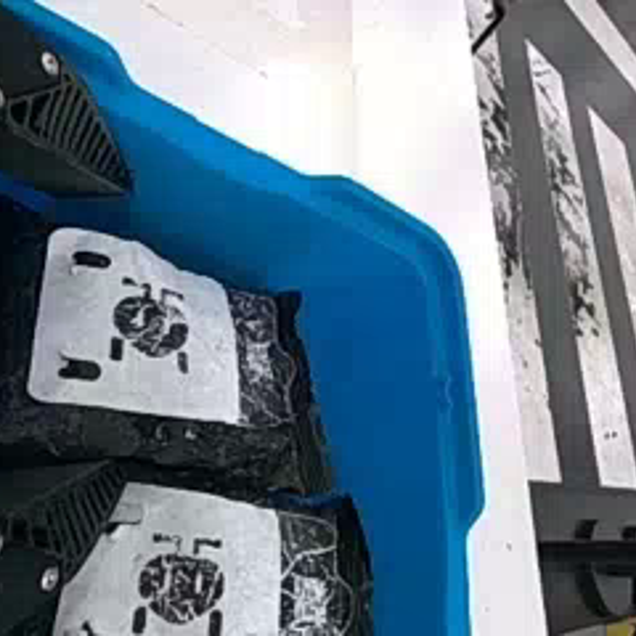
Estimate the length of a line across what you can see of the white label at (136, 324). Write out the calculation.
Actual span ≈ 6.5 cm
Edge pixels: (37, 312), (234, 336)
Span in pixels = sqrt((234 - 37)^2 + (336 - 312)^2) = 198 px
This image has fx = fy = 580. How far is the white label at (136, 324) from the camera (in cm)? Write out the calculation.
Depth = focal length * actual span / span in pixels = 580 * 6.5 / 198 = 19.0 cm
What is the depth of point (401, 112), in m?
0.409
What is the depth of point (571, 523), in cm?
194.2
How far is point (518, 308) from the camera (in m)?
2.099
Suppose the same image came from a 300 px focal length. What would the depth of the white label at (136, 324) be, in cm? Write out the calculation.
Depth = focal length * actual span / span in pixels = 300 * 6.5 / 198 = 9.8 cm
